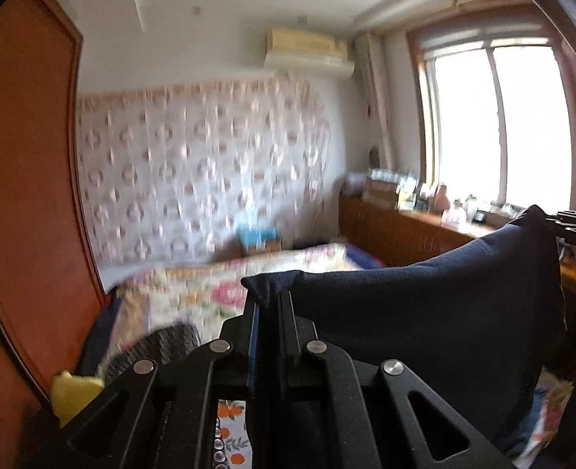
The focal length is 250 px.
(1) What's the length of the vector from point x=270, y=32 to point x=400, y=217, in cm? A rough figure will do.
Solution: The distance is about 170 centimeters.
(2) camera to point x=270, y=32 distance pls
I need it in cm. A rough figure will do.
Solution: It's about 146 centimeters away.
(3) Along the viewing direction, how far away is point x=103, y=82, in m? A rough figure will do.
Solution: 1.15 meters.
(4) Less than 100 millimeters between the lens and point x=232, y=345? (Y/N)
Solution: Y
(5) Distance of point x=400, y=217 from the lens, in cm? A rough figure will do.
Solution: Maybe 156 centimeters.
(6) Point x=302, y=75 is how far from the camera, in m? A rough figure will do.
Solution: Roughly 1.74 meters.
